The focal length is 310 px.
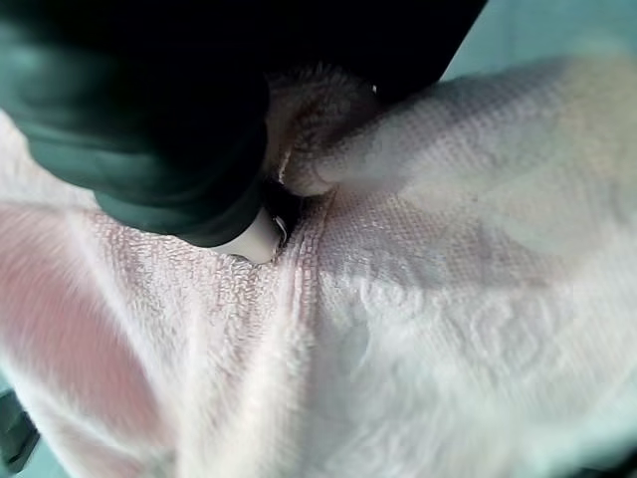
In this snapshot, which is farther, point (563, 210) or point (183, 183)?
point (563, 210)

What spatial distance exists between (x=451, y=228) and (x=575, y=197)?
34mm

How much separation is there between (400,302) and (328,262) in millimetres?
25

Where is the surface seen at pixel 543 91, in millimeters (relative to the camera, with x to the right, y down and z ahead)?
(65, -44, 84)

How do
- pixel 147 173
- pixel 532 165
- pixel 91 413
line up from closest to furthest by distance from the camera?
1. pixel 147 173
2. pixel 532 165
3. pixel 91 413

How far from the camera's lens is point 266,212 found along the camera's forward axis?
0.257 ft

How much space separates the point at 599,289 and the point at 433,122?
0.224 feet

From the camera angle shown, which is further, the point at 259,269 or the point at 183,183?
the point at 259,269

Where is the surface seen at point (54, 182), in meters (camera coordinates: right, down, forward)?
(-0.072, -0.021, 0.094)

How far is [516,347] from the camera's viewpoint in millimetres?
95

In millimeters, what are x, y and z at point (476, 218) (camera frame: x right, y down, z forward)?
(53, -11, 95)

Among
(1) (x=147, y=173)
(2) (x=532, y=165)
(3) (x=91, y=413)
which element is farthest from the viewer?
(3) (x=91, y=413)

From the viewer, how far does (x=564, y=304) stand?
9.3 cm

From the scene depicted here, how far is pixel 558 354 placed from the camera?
0.306 feet

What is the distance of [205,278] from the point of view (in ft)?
0.319

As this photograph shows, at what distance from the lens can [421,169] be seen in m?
0.089

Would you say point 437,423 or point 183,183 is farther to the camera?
point 437,423

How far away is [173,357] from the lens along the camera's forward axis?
0.109 m

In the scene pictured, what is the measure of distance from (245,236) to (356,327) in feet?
0.155

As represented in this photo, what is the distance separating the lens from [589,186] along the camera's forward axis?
0.291ft

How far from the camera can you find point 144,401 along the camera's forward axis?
115 millimetres

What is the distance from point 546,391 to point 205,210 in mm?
112
